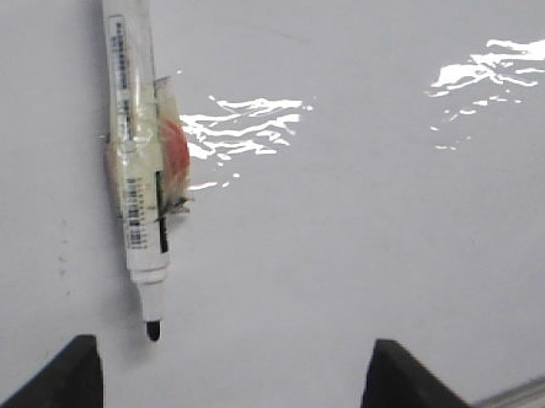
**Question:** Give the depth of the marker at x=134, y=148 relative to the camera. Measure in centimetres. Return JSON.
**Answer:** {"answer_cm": 19.9}

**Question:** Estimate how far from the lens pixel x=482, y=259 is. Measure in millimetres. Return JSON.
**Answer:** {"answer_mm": 268}

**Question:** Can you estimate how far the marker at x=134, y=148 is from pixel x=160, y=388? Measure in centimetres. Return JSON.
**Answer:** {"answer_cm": 9.3}

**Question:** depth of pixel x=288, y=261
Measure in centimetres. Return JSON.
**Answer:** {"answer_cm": 24.2}

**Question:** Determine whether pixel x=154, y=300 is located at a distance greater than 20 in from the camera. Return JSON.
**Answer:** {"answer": false}

